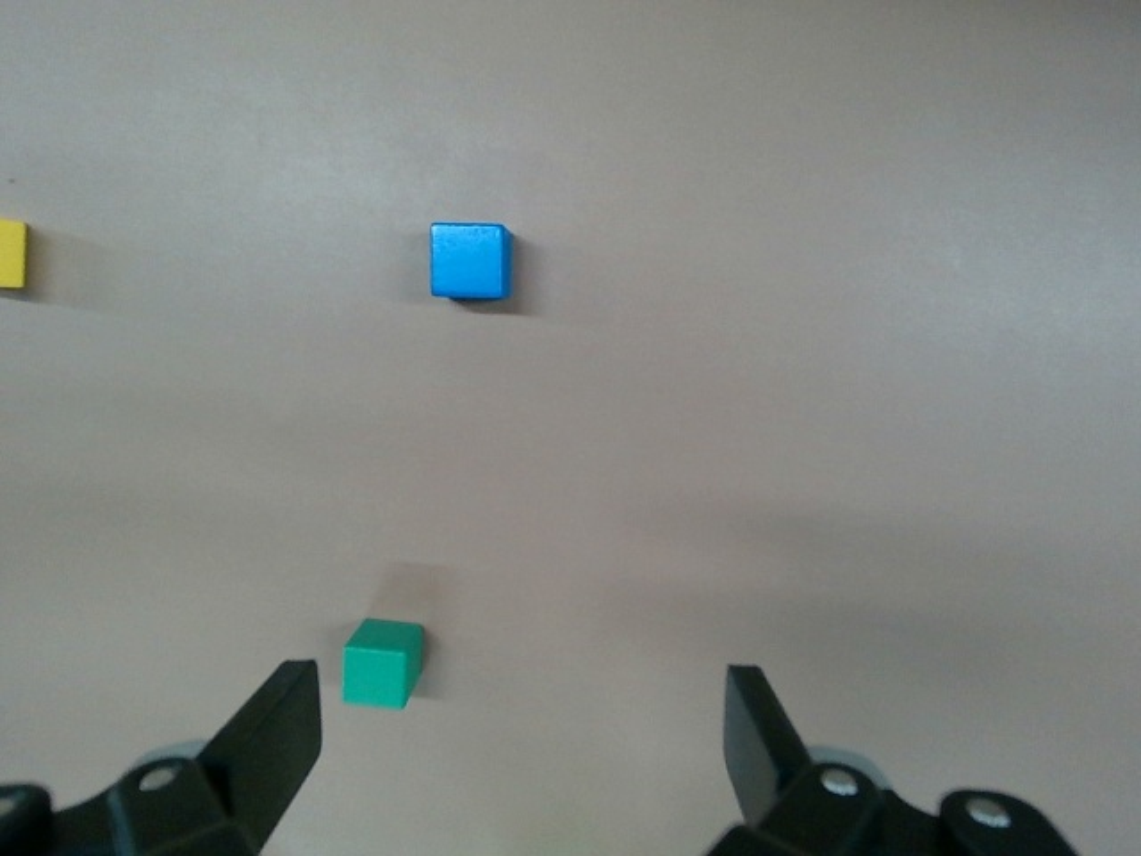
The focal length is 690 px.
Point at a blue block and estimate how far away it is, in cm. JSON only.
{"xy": [469, 250], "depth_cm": 47.3}
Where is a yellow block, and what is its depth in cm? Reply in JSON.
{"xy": [13, 232], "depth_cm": 51.2}
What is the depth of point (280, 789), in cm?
12.8
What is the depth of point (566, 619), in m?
0.562
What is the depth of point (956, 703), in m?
0.563
